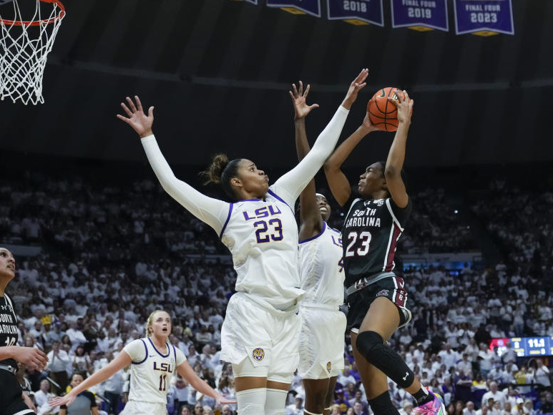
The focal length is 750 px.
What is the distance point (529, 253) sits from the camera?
2597cm

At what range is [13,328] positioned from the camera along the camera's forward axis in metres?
5.04

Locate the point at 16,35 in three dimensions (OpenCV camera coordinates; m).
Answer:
(-5.83, -3.85, 17.02)

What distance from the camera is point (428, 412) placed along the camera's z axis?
542 cm

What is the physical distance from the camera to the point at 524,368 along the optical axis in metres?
18.0

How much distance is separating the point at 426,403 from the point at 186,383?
866 centimetres

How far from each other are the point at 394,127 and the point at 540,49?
2107 centimetres

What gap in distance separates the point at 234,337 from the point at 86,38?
64.2 ft

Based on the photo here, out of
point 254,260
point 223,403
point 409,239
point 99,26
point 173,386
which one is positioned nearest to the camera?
point 254,260

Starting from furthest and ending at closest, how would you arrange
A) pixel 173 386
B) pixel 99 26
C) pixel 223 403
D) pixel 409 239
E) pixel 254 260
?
pixel 409 239 → pixel 99 26 → pixel 173 386 → pixel 223 403 → pixel 254 260

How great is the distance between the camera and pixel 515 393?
1629cm

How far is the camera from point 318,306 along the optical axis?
616cm

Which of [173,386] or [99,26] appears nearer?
[173,386]

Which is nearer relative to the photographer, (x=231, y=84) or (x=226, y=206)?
(x=226, y=206)

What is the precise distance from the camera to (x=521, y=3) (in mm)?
23291

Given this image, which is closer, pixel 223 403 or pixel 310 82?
pixel 223 403

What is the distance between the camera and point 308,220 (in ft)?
21.0

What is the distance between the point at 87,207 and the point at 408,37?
39.0ft

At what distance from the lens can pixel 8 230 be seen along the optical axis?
71.7 feet

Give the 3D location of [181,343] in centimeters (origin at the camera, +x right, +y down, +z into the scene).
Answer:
(-202, 288, 1608)

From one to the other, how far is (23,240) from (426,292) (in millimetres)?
12113

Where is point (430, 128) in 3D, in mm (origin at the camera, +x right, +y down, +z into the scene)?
(5679, -2919, 27777)

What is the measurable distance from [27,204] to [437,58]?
14106 mm
